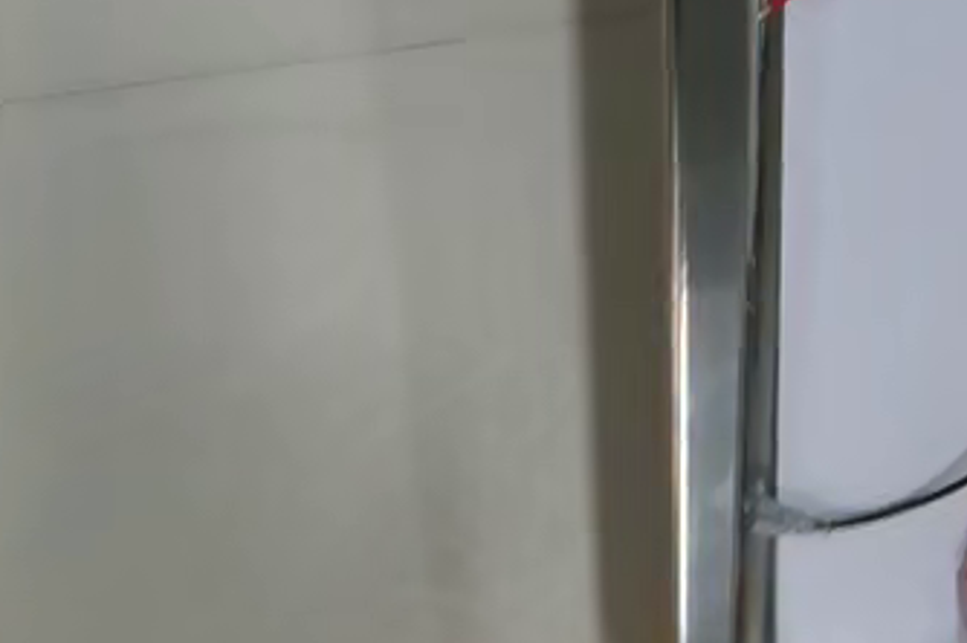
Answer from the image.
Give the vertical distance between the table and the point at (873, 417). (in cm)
0.0 cm.
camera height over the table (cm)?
17.5 cm.
